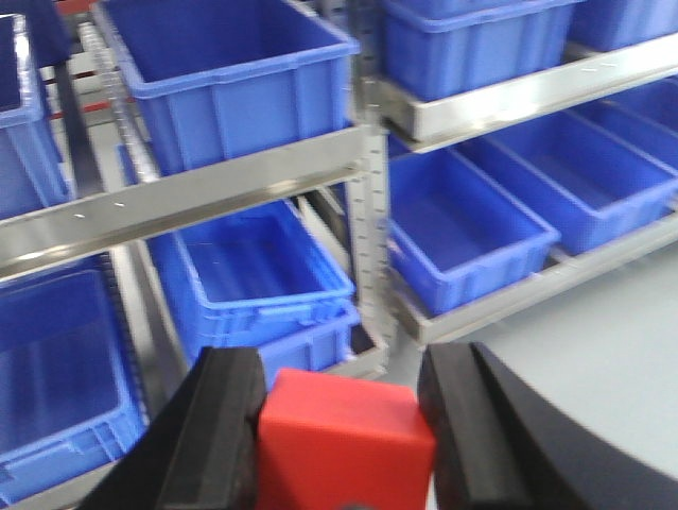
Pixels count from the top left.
direct distance the stacked blue bins seen at (255, 275)–the spot at pixel (511, 456): 128 centimeters
nearer the camera, the spot at pixel (639, 277) or the stacked blue bins seen at (255, 275): the stacked blue bins seen at (255, 275)
the red cube seen at (342, 437) or the spot at pixel (152, 153) nearer camera: the red cube seen at (342, 437)
the spot at pixel (192, 163) distance to camera: 86 centimeters
d(the spot at pixel (421, 291), the red cube seen at (342, 437)): 126 centimeters
